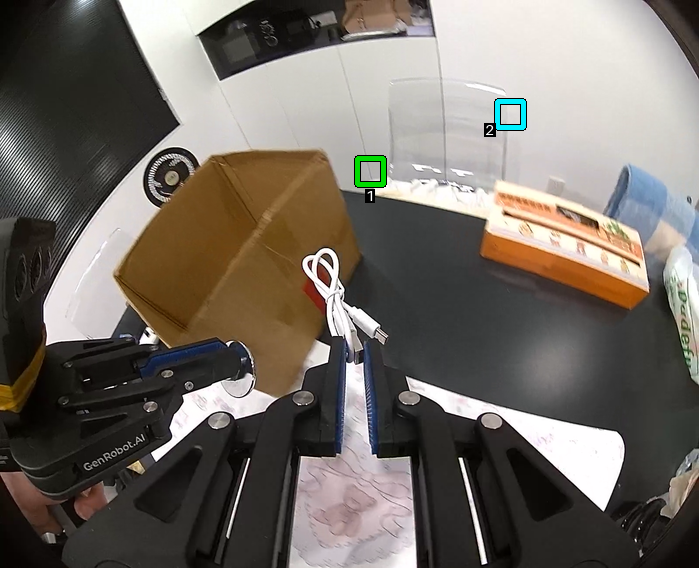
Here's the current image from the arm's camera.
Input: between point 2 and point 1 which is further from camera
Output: Point 1
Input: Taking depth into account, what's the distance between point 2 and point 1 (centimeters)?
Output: 82.5 cm
